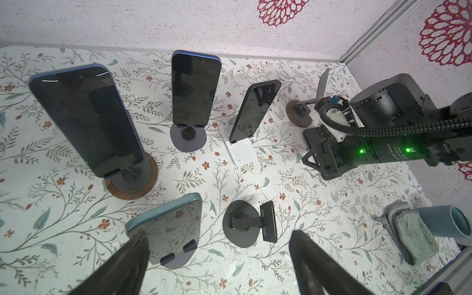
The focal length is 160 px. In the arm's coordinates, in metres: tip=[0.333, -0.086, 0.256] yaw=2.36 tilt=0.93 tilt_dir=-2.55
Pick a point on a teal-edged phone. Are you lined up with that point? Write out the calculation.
Teal-edged phone: at (173, 224)
Where the gripper would land, going straight down: (193, 234)
Offset right in the picture ≈ -0.026 m
Offset up in the picture ≈ 0.011 m
Picture right, in the arm's axes = (cos(yaw), sin(yaw)) = (cos(2.36), sin(2.36)) = (-0.710, 0.704)
Picture up, in the arm's axes = (-sin(yaw), cos(yaw)) = (-0.704, -0.710)
Move = offset right × picture right + offset up × picture up = -0.026 × (-0.710, 0.704) + 0.011 × (-0.704, -0.710) = (0.011, -0.026) m
New position = tip + move = (0.333, -0.086) + (0.011, -0.026) = (0.344, -0.112) m
Length of the move = √(0.011² + (-0.026)²) = 0.028 m
Lined up (within 0.02 m)? 0.028 ≥ 0.02, so no
